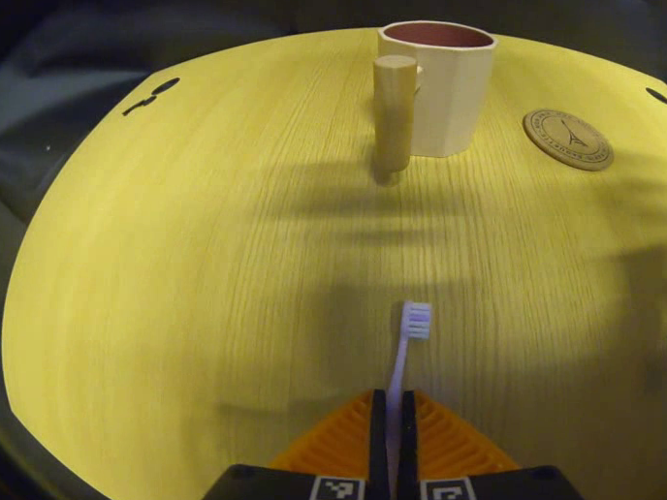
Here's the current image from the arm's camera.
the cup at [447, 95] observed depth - 0.161 m
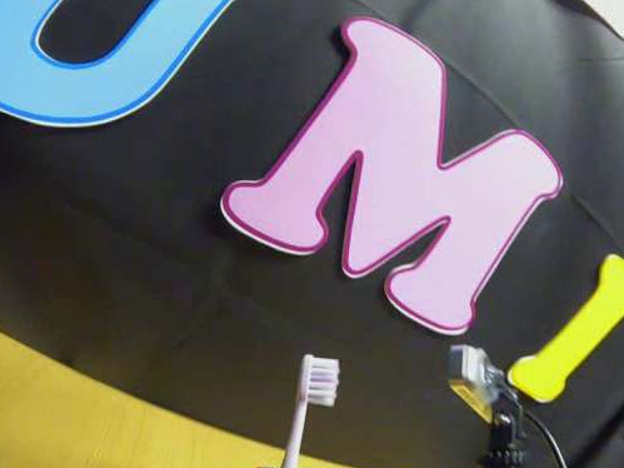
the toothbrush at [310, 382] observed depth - 0.159 m
